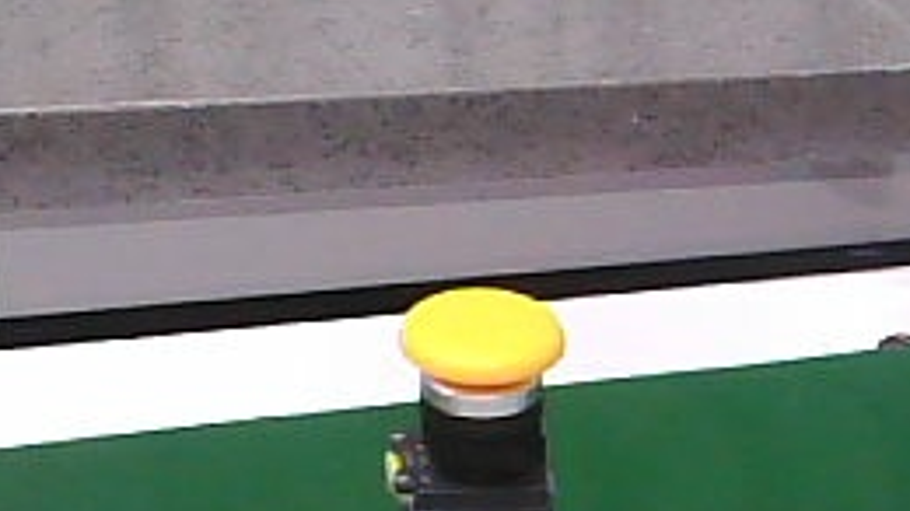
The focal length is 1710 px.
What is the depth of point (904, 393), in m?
0.51
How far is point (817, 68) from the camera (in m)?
0.68
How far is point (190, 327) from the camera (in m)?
0.67
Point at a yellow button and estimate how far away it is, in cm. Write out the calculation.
Position in the image: (470, 337)
Edges: (404, 339), (561, 339)
Span in the image = 561 - 404 = 157 px
Real span ≈ 3.6 cm
Distance = focal length · real span / span in the image = 1710 · 3.6 / 157 = 39.2 cm
